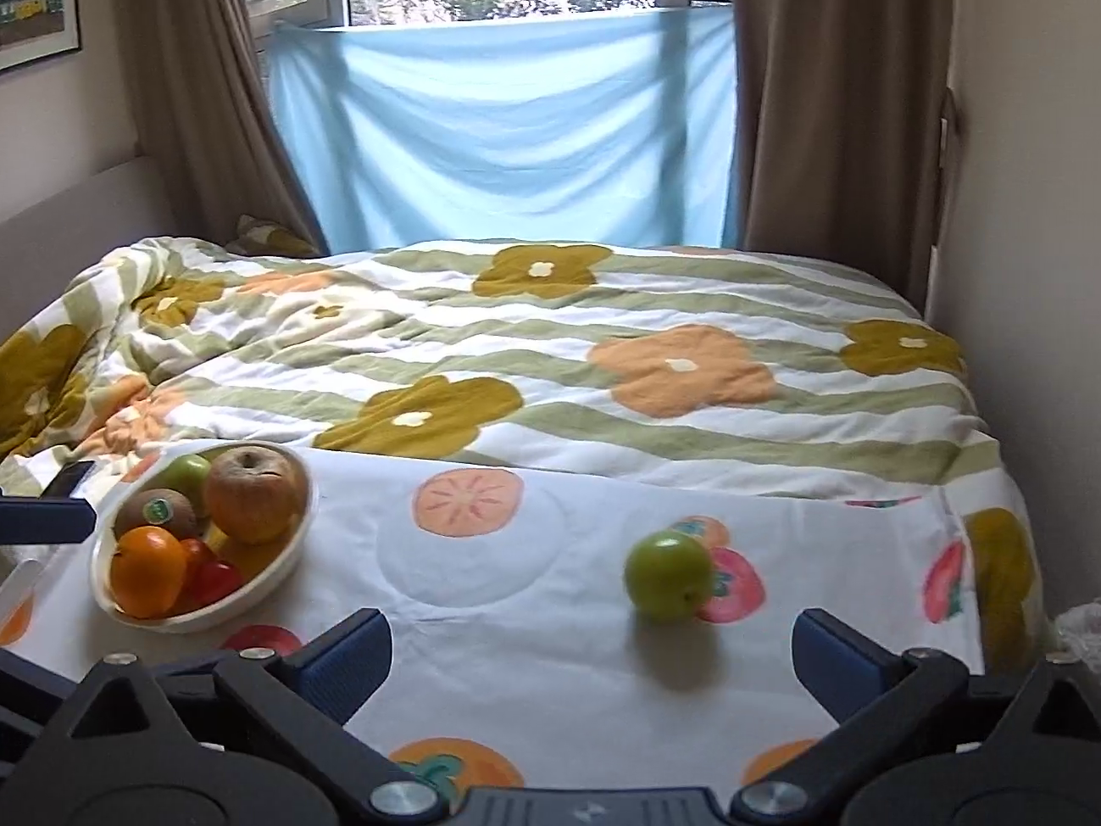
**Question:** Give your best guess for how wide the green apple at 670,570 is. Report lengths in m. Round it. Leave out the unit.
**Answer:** 0.05

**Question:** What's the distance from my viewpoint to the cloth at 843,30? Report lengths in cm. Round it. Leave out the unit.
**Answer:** 105

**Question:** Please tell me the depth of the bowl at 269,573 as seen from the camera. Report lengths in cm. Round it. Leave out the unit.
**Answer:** 36

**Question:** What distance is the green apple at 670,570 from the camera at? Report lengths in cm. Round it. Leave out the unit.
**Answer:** 35

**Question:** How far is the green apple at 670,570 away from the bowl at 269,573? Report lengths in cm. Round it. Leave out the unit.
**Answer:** 25

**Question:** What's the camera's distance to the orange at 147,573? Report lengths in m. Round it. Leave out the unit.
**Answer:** 0.32

